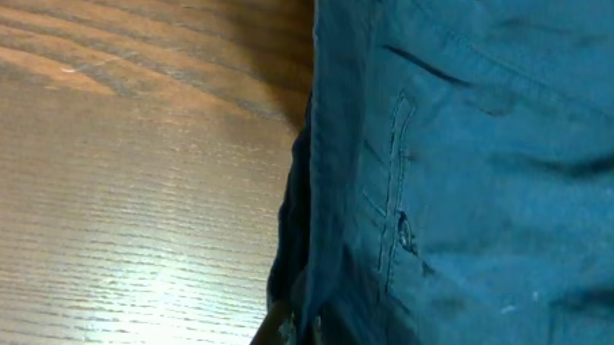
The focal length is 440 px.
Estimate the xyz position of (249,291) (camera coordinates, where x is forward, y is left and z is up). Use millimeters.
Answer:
(252, 33, -68)

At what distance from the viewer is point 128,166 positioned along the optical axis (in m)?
0.237

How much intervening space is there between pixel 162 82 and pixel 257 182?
7.5cm

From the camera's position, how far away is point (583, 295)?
25.7 centimetres

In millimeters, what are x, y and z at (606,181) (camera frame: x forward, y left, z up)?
(248, -169, -5)

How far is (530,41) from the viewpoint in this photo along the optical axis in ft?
0.791

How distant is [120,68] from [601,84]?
0.872 ft

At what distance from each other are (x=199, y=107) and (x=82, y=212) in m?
0.083

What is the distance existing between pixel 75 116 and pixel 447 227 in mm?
209

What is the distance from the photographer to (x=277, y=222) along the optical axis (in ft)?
0.828

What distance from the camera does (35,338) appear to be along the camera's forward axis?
0.233 metres

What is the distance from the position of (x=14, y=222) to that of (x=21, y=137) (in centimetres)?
4.4

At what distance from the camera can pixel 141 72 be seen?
0.236m

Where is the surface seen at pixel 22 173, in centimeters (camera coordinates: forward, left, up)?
(22.8, 14.9, 0.0)

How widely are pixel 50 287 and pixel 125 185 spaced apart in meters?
0.066

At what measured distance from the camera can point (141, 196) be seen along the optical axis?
0.239 metres

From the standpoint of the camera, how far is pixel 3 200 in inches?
8.93

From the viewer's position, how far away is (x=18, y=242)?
229 mm
